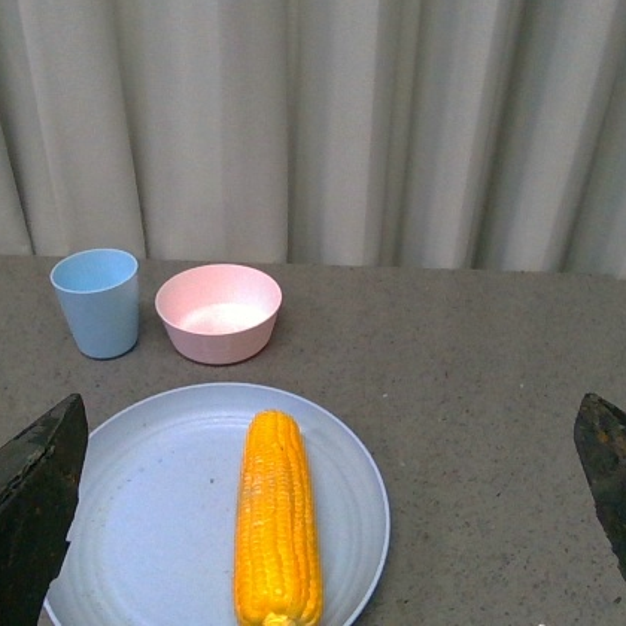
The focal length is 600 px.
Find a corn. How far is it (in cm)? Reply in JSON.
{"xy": [277, 573], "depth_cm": 31.8}
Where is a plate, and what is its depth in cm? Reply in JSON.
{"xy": [148, 562], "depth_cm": 37.1}
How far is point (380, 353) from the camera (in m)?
0.560
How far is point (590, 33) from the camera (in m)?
0.563
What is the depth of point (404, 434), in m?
0.471
